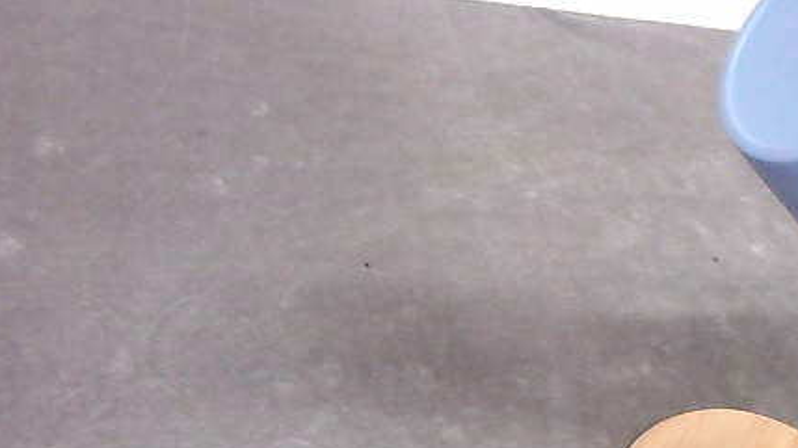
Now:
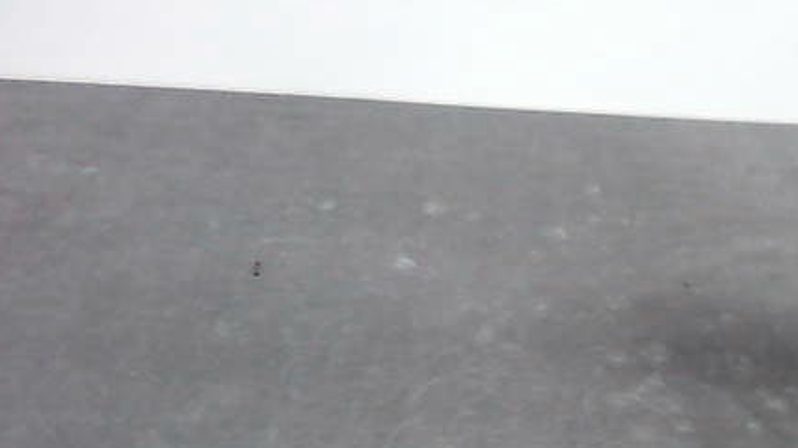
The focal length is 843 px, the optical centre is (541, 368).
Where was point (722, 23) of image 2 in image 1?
out of view
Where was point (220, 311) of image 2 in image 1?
out of view
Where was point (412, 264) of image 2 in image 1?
[19, 249]
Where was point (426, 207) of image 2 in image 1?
[38, 144]
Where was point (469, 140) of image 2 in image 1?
[94, 19]
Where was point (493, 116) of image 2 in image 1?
out of view
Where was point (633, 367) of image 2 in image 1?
[302, 397]
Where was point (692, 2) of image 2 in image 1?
out of view
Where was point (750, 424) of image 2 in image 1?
out of view
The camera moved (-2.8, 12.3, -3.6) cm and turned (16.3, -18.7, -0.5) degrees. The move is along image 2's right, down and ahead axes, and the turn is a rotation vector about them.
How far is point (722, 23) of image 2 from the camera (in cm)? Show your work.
Same point in image 1: out of view, so can't triangulate
Depth ~ 67.5 cm
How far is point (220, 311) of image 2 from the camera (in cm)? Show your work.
Same point in image 1: out of view, so can't triangulate
Depth ~ 41.6 cm
